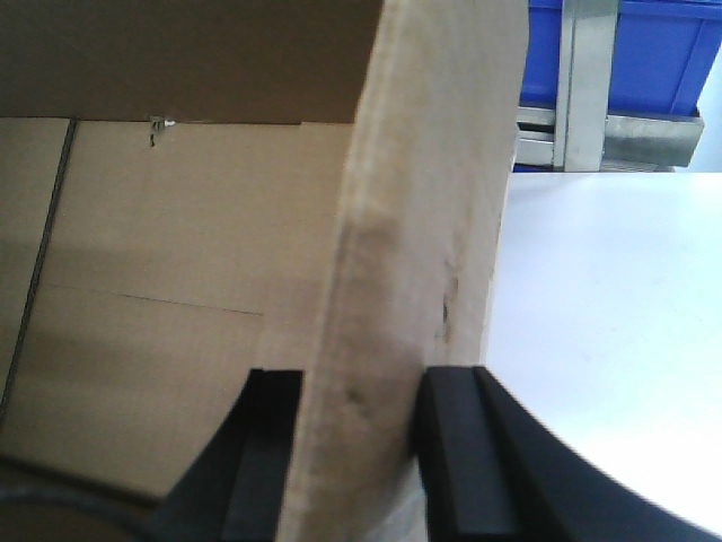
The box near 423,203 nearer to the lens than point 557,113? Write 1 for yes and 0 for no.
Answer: 1
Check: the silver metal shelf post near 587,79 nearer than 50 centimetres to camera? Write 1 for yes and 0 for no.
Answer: 0
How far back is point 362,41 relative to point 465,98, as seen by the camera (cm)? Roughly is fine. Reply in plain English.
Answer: The gap is 15 centimetres.
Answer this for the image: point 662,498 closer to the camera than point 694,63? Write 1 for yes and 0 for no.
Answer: 1
